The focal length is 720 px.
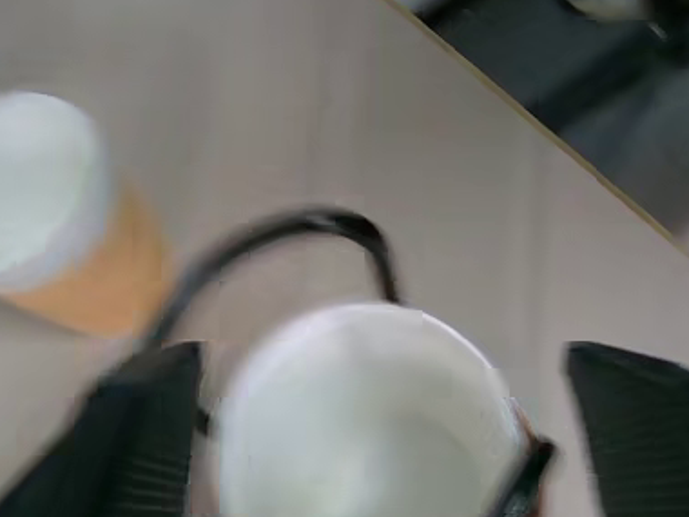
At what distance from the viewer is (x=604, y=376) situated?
0.313 feet

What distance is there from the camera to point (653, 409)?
83mm

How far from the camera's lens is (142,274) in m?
0.272

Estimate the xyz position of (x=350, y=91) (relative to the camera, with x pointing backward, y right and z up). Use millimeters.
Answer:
(-322, 2, 73)

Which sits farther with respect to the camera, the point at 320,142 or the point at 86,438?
the point at 320,142

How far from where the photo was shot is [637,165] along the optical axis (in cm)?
44.5

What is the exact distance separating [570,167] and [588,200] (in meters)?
0.016

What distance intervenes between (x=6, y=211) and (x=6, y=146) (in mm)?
23

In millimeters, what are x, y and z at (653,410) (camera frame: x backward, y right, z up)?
(-83, 35, -18)

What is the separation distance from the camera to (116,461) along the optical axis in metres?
0.067

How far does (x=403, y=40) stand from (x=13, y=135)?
0.176 meters

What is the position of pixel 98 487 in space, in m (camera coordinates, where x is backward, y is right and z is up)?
(-0.064, -0.023, -0.021)

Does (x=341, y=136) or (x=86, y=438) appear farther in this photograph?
(x=341, y=136)

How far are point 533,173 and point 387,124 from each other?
0.065 meters

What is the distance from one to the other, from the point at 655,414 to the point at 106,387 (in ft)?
0.208

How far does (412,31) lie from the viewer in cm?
33.2

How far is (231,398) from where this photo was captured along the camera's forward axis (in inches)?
7.01

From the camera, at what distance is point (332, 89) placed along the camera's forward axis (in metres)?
0.323

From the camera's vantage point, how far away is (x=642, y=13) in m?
1.148

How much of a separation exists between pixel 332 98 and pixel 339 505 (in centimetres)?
17.9
